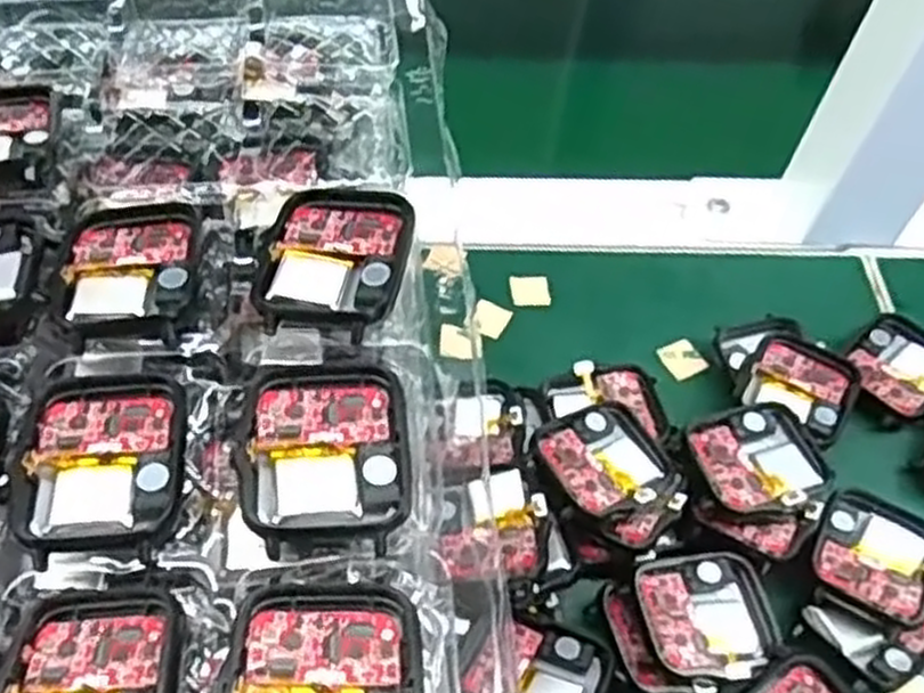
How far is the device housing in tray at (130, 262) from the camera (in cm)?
24.1
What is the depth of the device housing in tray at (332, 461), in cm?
20.8
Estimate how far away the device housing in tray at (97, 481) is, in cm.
20.9
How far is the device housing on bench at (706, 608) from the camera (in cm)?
29.1
